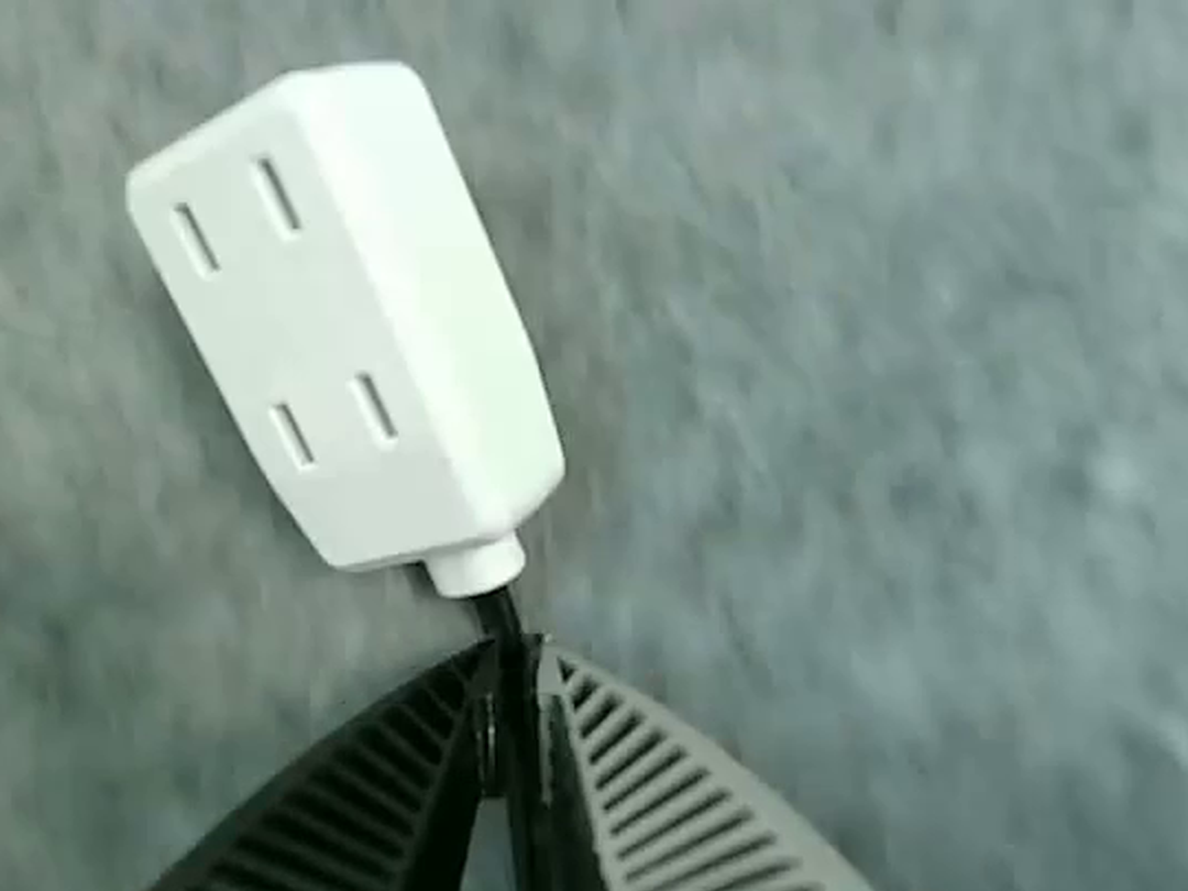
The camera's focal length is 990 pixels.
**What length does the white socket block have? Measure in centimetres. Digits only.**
6.3

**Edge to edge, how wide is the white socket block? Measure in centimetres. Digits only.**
3.8

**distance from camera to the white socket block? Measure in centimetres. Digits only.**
11.4

